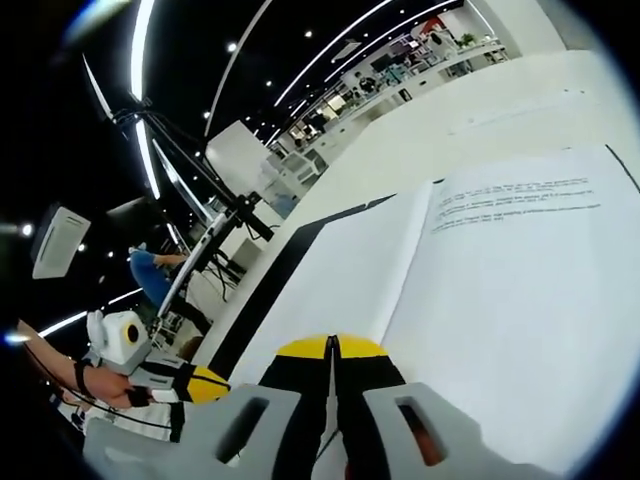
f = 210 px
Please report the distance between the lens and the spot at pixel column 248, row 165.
Maybe 395.8 centimetres.
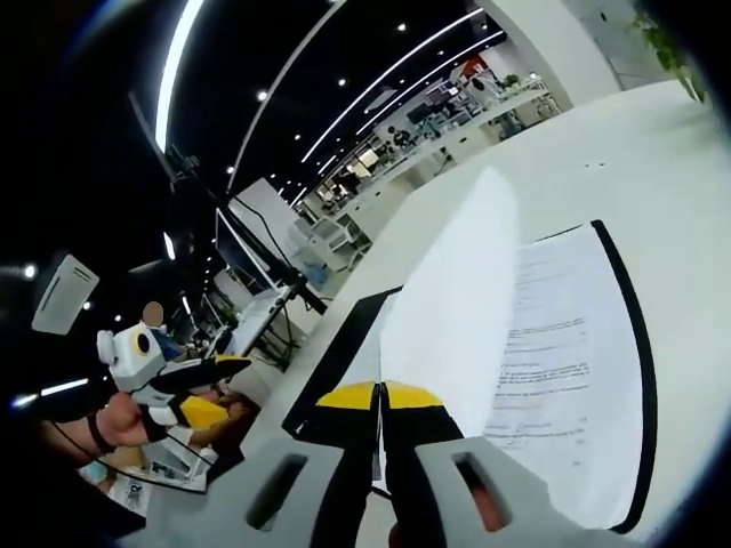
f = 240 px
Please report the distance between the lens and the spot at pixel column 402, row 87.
Maybe 472.2 centimetres.
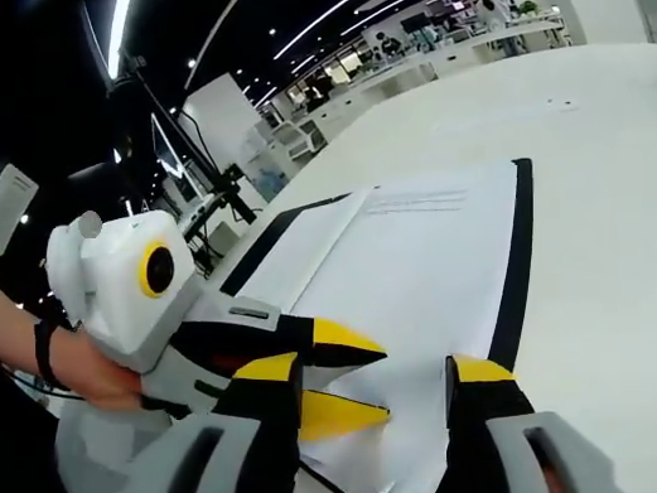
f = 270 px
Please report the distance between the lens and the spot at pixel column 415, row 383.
Maybe 12.5 centimetres.
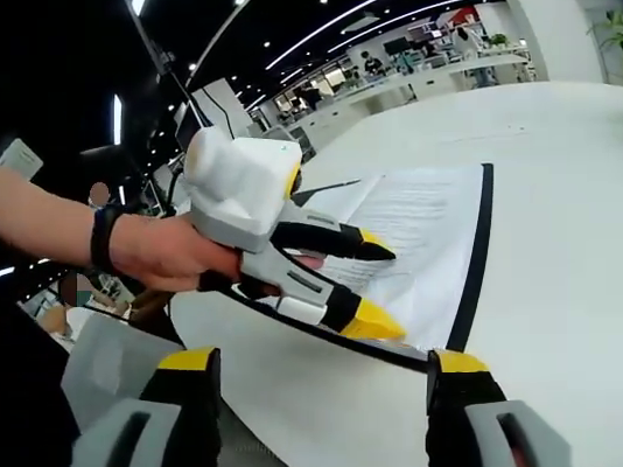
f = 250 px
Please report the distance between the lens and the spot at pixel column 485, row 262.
Maybe 18.7 centimetres.
